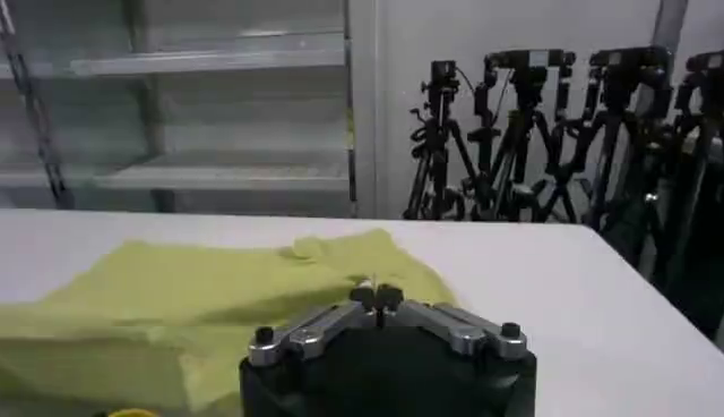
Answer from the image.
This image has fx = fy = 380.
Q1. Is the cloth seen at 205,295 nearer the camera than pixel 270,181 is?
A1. yep

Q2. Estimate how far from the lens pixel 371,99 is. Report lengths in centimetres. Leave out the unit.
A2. 138

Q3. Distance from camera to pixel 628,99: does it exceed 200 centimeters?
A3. nope

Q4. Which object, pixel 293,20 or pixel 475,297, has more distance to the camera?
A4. pixel 293,20

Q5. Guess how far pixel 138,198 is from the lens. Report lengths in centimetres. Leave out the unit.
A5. 149

